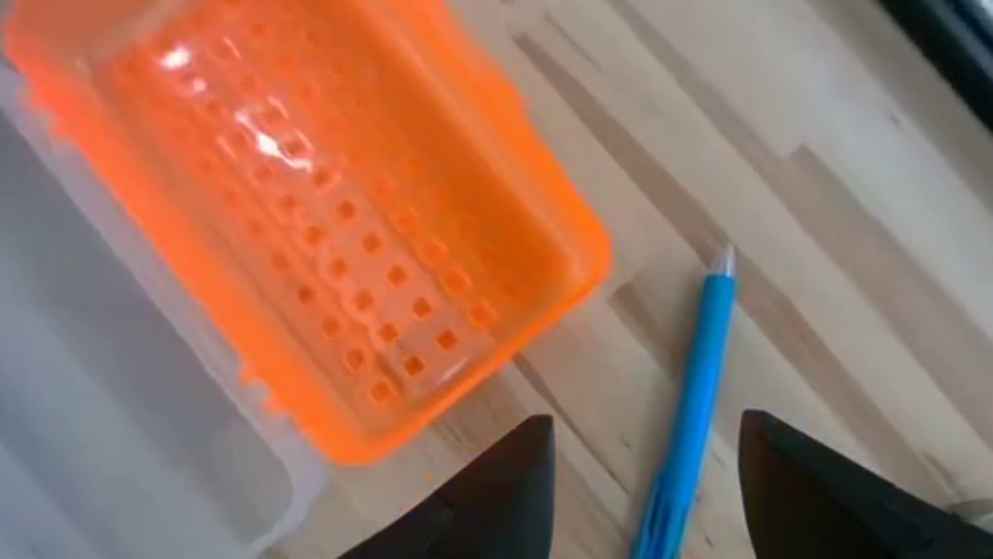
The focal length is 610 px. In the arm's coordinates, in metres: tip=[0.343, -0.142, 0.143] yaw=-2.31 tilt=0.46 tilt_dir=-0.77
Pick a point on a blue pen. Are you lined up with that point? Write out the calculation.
Blue pen: at (689, 445)
Going straight down, the gripper lands at: (606, 412)
Error right in the image ≈ 0.033 m
Error up in the image ≈ -0.013 m
Image right, in the arm's axes = (cos(yaw), sin(yaw)) = (cos(-2.31), sin(-2.31)) = (-0.674, -0.739)
Image up, in the arm's axes = (-sin(yaw), cos(yaw)) = (0.739, -0.674)
Move = error right × image right + error up × image up = 0.033 × (-0.674, -0.739) + (-0.013) × (0.739, -0.674) = (-0.032, -0.016) m
New position = tip + move = (0.343, -0.142) + (-0.032, -0.016) = (0.311, -0.158) m
Distance to move = √((-0.032)² + (-0.016)²) = 0.036 m
Lined up (within 0.02 m)? 0.036 ≥ 0.02, so no
